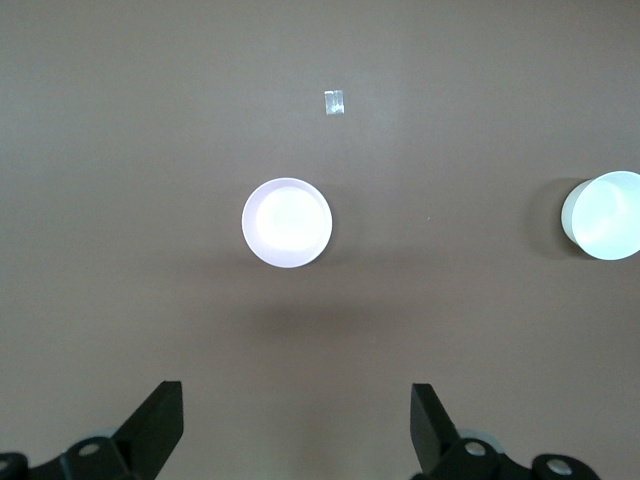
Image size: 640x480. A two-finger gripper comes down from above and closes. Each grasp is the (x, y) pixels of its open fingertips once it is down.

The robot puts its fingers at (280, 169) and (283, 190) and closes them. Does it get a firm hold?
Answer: Yes

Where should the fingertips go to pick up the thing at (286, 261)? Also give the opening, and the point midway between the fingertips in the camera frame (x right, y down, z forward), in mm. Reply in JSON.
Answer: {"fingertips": [[240, 199], [261, 209]], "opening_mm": 32, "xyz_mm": [-102, -56, 547]}

